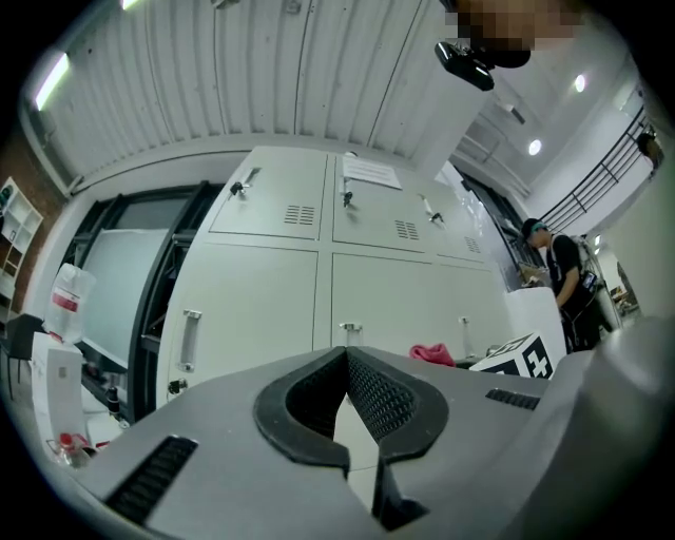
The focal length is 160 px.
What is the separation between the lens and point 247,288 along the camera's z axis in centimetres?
26.7

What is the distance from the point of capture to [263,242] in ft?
1.04

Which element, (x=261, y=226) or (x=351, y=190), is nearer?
(x=261, y=226)

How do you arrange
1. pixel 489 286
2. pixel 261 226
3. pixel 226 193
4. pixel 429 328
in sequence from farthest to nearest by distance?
1. pixel 489 286
2. pixel 226 193
3. pixel 261 226
4. pixel 429 328

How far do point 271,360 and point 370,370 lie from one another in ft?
0.70

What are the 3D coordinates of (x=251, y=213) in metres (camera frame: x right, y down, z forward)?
(-0.217, -0.135, 0.345)

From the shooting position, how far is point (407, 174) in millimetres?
592

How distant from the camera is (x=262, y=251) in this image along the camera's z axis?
306 millimetres

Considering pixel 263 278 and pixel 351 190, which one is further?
pixel 351 190

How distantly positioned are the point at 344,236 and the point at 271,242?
0.16 metres

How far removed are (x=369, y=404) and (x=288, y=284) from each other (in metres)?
0.25

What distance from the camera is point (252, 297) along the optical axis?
0.859 ft

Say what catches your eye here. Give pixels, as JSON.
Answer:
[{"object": "person", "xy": [559, 269]}]

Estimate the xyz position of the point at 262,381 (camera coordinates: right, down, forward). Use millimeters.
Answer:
(-38, 54, 63)

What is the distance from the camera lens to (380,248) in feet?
1.22

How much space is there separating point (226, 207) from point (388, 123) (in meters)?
1.61

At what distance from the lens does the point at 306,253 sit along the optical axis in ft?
1.07

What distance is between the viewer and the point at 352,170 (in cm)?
50.6
